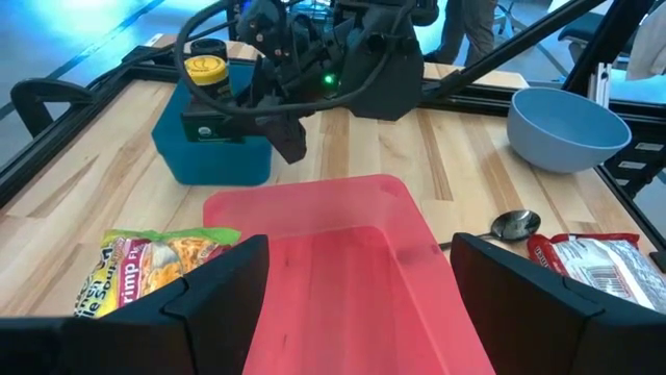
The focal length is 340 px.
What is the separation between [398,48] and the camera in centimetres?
23.6

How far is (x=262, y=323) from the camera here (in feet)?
0.945

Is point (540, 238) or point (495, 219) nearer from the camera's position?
point (540, 238)

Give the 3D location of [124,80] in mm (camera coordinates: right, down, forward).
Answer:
(-337, -176, 535)

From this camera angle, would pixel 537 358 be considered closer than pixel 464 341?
Yes

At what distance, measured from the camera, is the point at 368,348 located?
0.281 m

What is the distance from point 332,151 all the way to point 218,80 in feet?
0.561

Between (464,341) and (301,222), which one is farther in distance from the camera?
(301,222)

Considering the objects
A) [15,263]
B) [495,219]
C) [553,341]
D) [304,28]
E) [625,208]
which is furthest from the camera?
[625,208]

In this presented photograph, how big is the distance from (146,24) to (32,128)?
115.02 inches

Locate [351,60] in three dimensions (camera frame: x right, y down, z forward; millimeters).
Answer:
(11, -92, 238)

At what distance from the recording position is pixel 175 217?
36.1cm

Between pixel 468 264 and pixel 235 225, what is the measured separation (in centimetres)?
25.7

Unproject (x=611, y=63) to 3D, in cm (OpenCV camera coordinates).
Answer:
(41.9, -19.4, 50.5)

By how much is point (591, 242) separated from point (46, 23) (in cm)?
373.4

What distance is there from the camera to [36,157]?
0.387 m

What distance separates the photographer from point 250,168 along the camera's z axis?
1.263 feet

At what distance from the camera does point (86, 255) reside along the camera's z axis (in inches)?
12.48

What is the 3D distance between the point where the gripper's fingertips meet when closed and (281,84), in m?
0.197

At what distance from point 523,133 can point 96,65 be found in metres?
2.732

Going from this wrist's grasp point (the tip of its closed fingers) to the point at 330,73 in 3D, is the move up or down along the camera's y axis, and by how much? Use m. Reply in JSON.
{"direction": "up", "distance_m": 0.109}

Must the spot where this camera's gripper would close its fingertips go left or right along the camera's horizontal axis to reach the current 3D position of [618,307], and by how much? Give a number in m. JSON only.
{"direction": "right", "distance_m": 0.042}

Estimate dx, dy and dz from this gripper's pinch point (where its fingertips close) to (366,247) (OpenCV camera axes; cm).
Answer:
(2.3, 4.0, 24.6)

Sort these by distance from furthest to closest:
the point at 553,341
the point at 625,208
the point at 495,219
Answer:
the point at 625,208, the point at 495,219, the point at 553,341

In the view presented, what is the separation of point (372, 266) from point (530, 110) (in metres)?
0.365

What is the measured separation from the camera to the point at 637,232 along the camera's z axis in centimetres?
40.7

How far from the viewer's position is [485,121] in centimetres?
56.1
